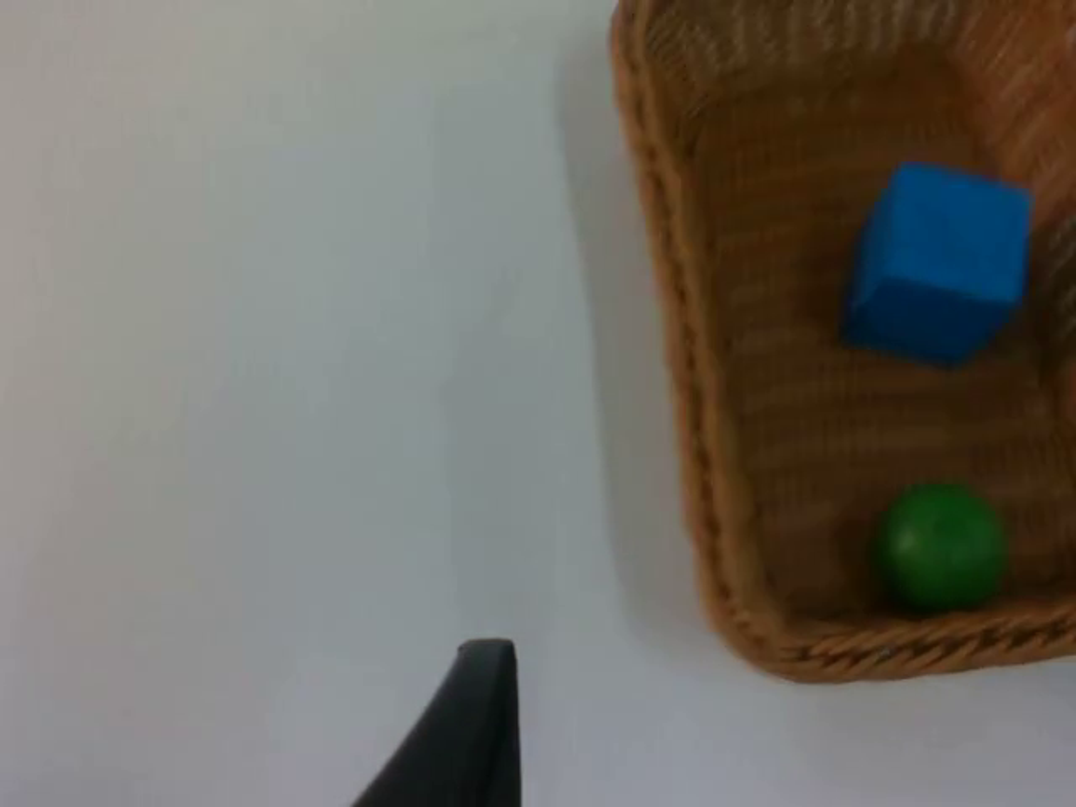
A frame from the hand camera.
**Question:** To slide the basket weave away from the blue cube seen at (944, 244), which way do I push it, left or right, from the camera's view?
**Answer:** left

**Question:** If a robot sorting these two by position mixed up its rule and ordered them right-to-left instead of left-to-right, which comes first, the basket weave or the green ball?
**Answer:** the green ball

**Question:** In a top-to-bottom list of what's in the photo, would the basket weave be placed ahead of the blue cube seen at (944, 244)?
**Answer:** yes

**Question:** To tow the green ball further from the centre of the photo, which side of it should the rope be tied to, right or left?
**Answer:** right

